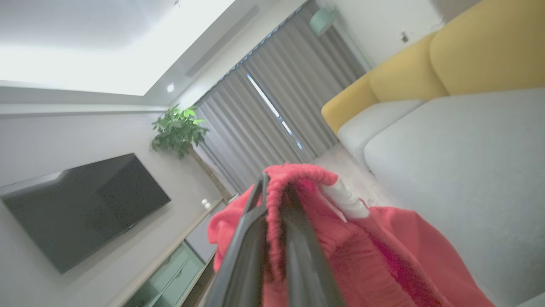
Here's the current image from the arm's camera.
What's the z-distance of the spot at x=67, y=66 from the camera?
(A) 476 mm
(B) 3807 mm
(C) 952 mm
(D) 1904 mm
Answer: (D) 1904 mm
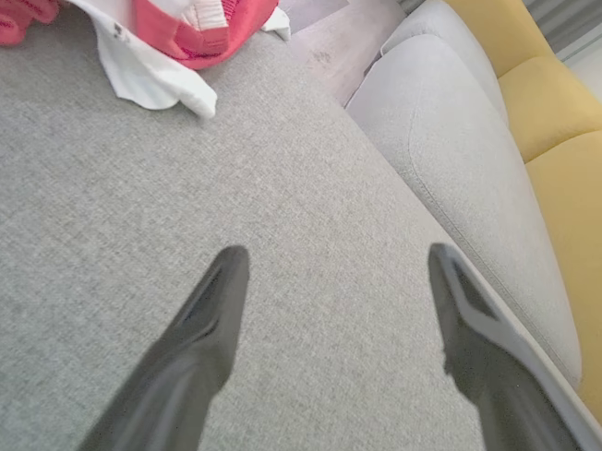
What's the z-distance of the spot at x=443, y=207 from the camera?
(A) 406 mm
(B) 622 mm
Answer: (B) 622 mm
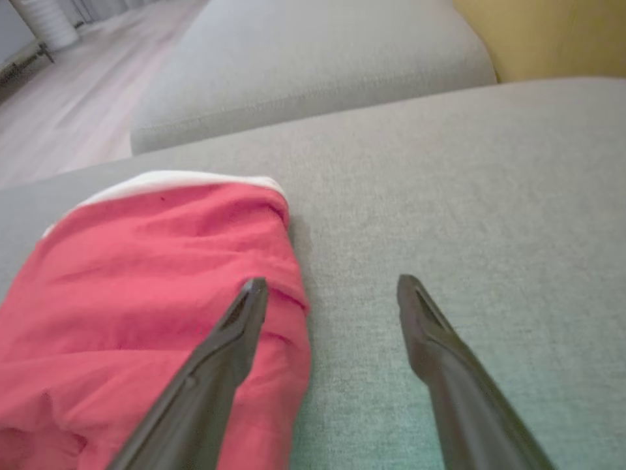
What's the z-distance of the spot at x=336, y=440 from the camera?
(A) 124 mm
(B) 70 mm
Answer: (A) 124 mm
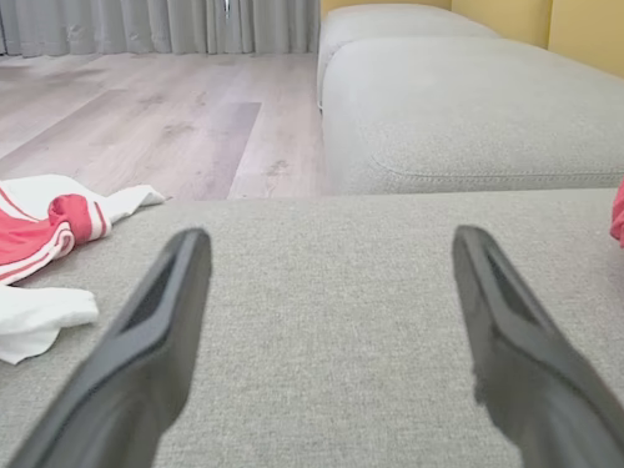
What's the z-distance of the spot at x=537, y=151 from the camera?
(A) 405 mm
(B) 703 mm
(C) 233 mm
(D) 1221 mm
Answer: (B) 703 mm
